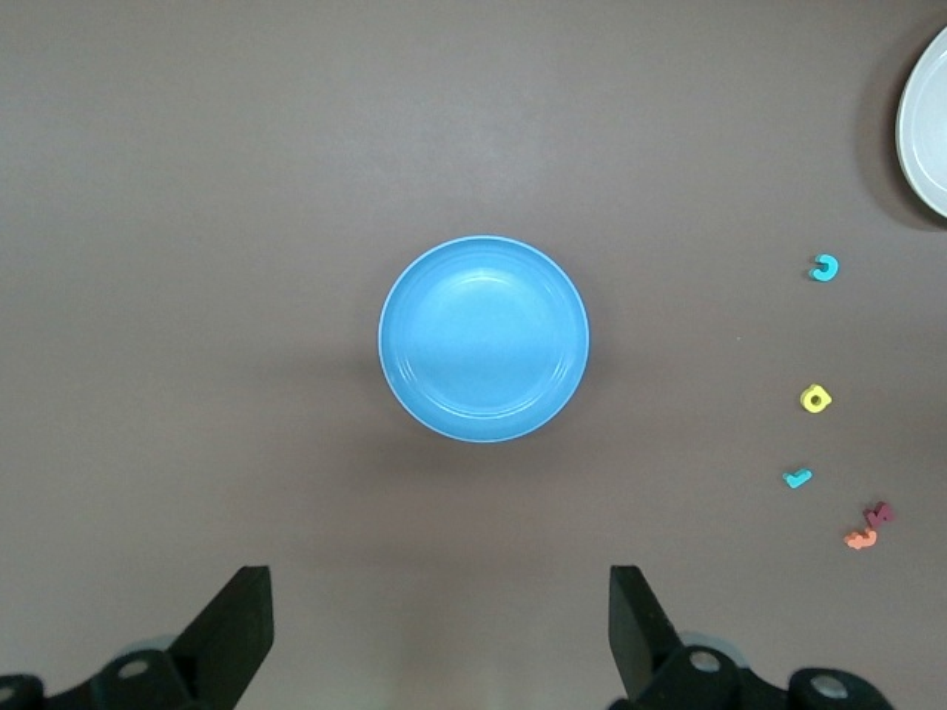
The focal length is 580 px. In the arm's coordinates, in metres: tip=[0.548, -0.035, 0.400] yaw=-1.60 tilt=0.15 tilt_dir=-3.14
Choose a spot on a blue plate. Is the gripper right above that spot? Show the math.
Blue plate: pixel (484, 324)
Spot straight below the gripper: (465, 327)
Offset right in the picture ≈ 0.019 m
Offset up in the picture ≈ 0.002 m
Picture right, in the arm's axes = (cos(yaw), sin(yaw)) = (cos(-1.60), sin(-1.60)) = (-0.029, -1.000)
Picture up, in the arm's axes = (-sin(yaw), cos(yaw)) = (1.000, -0.029)
Move = offset right × picture right + offset up × picture up = 0.019 × (-0.029, -1.000) + 0.002 × (1.000, -0.029) = (0.001, -0.019) m
Goal = tip + move = (0.548, -0.035) + (0.001, -0.019) = (0.549, -0.054) m
Length of the move = √(0.001² + (-0.019)²) = 0.019 m
Lined up (within 0.02 m)? 0.019 < 0.02, so yes
